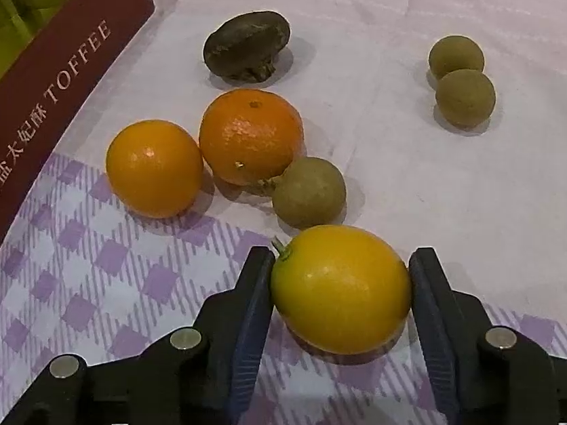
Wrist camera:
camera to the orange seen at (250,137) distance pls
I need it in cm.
Approximately 14.1cm

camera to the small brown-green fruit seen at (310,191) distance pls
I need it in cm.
Approximately 13.5cm

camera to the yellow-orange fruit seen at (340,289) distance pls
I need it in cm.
Approximately 9.7cm

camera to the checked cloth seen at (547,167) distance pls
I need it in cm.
Approximately 15.8cm

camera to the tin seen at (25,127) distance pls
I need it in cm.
Approximately 16.0cm

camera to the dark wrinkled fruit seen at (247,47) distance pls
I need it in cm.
Approximately 17.7cm

